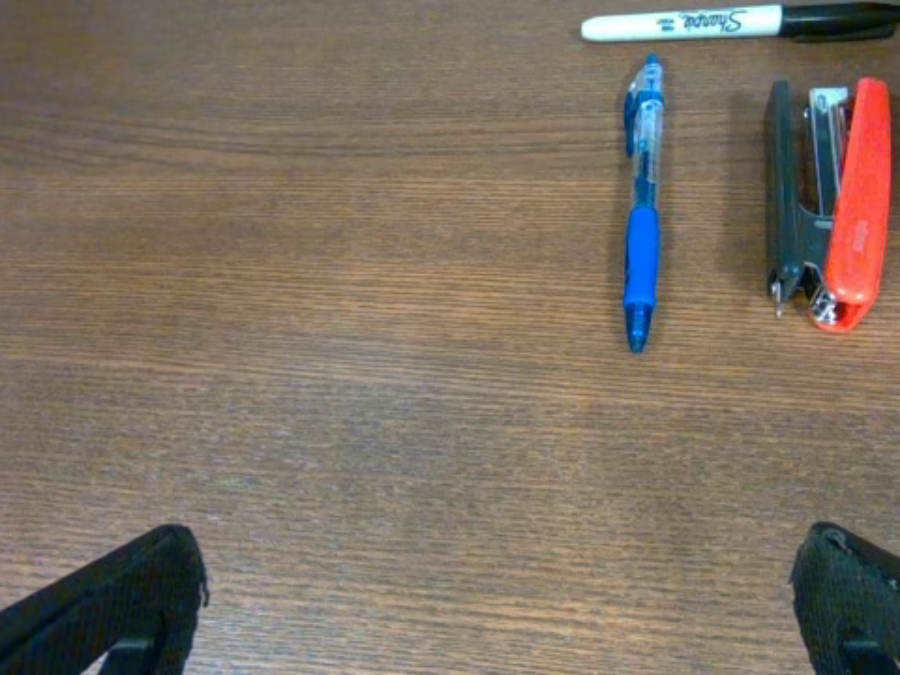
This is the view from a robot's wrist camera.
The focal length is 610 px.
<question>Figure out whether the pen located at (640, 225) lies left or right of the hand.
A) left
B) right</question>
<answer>B</answer>
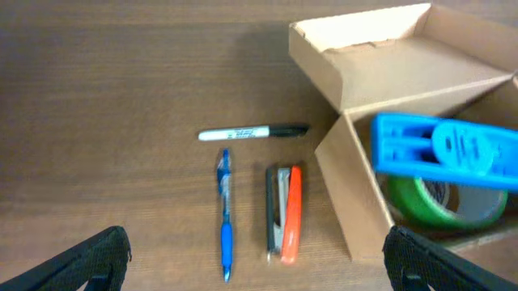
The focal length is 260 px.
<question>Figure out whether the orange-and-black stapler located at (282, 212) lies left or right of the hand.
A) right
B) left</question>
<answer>A</answer>
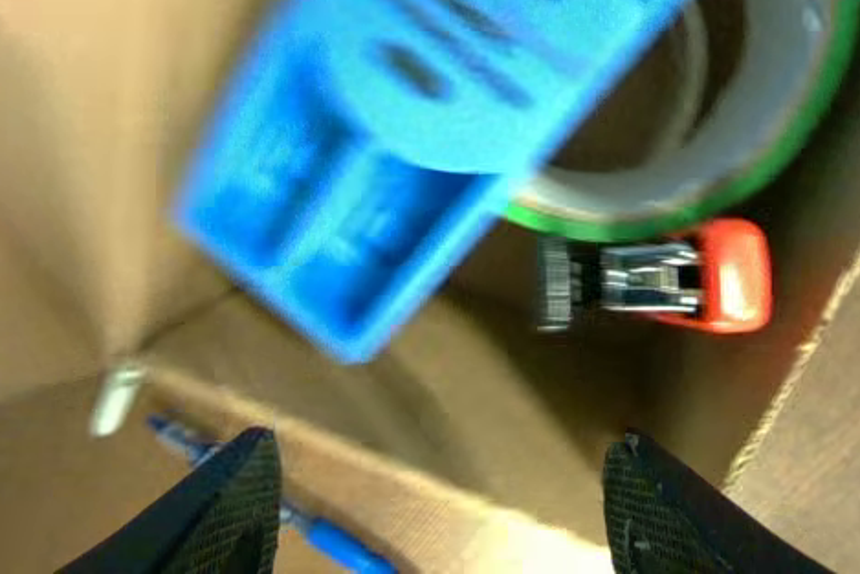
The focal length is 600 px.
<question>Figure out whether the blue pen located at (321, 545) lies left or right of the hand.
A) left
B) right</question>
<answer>A</answer>
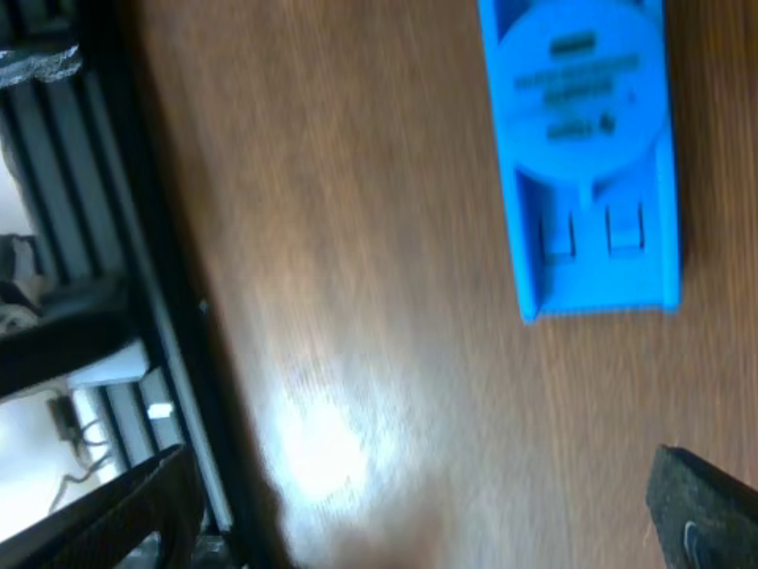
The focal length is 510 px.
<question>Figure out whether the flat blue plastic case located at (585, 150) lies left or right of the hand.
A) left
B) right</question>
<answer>B</answer>
